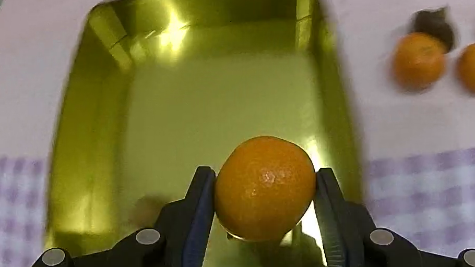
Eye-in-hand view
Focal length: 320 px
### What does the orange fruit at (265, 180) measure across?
3.3 cm

